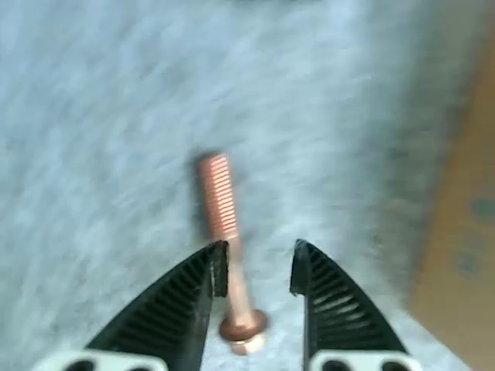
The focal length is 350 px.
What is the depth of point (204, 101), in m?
0.120
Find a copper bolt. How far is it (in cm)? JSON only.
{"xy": [243, 328], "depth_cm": 13.9}
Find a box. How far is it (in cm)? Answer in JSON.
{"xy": [452, 301], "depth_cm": 14.3}
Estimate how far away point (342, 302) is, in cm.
9.5
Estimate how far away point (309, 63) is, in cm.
12.8
